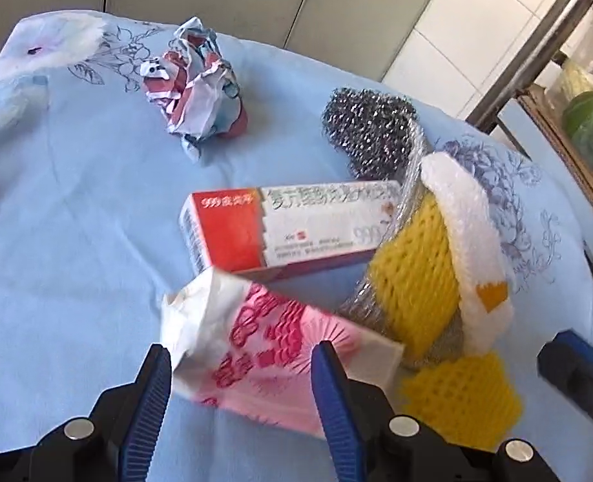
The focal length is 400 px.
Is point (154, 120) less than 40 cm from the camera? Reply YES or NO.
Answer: YES
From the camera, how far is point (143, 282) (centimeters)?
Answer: 16.3 cm
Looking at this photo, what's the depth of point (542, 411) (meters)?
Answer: 0.217 m
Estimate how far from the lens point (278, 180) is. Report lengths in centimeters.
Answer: 22.6 cm
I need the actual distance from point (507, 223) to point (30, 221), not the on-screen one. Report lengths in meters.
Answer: 0.340 m
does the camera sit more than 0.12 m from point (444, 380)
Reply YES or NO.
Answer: YES
